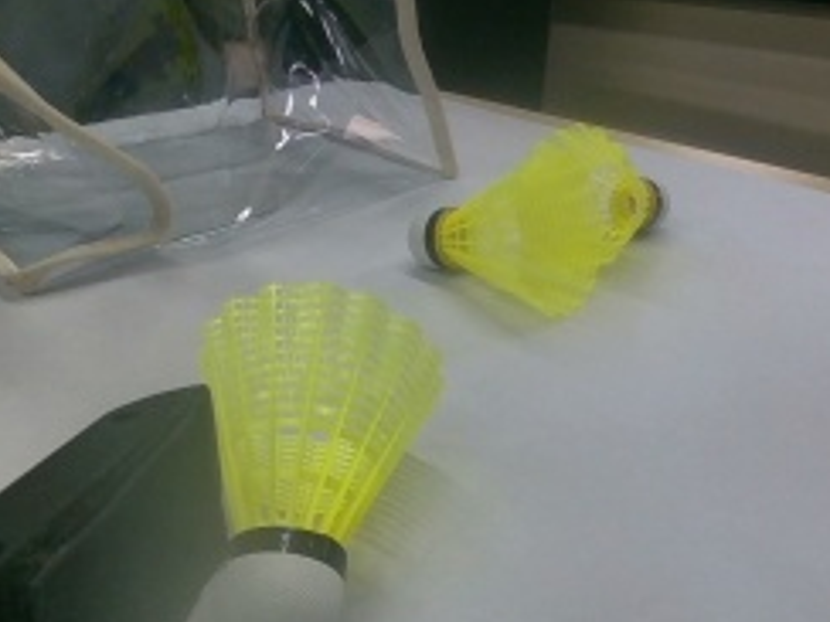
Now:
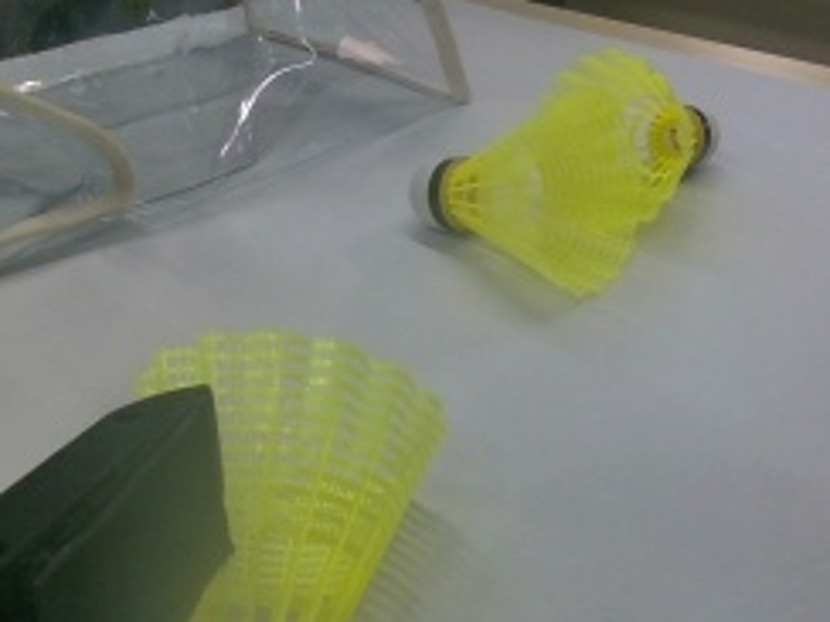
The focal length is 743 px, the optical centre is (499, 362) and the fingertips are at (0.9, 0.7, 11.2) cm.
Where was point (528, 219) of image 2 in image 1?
[509, 257]
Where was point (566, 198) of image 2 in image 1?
[540, 242]
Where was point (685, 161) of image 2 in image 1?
[640, 221]
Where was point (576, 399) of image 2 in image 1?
[549, 390]
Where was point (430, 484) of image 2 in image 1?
[425, 442]
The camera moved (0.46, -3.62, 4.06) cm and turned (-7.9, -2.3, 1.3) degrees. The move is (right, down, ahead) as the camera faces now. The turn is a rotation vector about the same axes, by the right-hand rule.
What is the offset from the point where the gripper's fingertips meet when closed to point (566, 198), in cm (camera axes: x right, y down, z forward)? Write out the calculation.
In image 1: (540, 242)
Lens distortion: small
Corrected for the turn = (540, 242) rotated by (7.9, 2.3, -1.3) degrees = (568, 132)
Disparity in y = 132 - 198 = -66 px
Pixels from centre = 132 - 362 = -230 px
Depth = (focal length * move down - pixels from centre * move ahead) / disparity = (743 * (-3.62) - (-230) * 4.06) / (-66) = (-2689.66 - (-933.8)) / (-66) = -1755.86 / (-66) = 26.6 cm
Right of the camera = (x - centre x) * depth / focal length = (566 - 499) * 26.6 / 743 = 2.4 cm
Down from the camera = (y - centre y) * depth / focal length = (198 - 362) * 26.6 / 743 = -5.9 cm
Offset = (right, down, depth) - fingertips = (2.4, -5.9, 26.6) - (0.9, 0.7, 11.2) = (1.5, -6.6, 15.4) cm
Between the fingers? no
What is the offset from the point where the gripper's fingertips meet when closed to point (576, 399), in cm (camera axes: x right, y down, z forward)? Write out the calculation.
In image 1: (549, 390)
Lens distortion: small
Corrected for the turn = (549, 390) rotated by (7.9, 2.3, -1.3) degrees = (579, 286)
Disparity in y = 286 - 399 = -113 px
Pixels from centre = 286 - 362 = -76 px
Depth = (focal length * move down - pixels from centre * move ahead) / disparity = (743 * (-3.62) - (-76) * 4.06) / (-113) = (-2689.66 - (-308.56)) / (-113) = -2381.1 / (-113) = 21.1 cm
Right of the camera = (x - centre x) * depth / focal length = (576 - 499) * 21.1 / 743 = 2.2 cm
Down from the camera = (y - centre y) * depth / focal length = (399 - 362) * 21.1 / 743 = 1.1 cm
Offset = (right, down, depth) - fingertips = (2.2, 1.1, 21.1) - (0.9, 0.7, 11.2) = (1.3, 0.4, 9.9) cm
Between the fingers? no
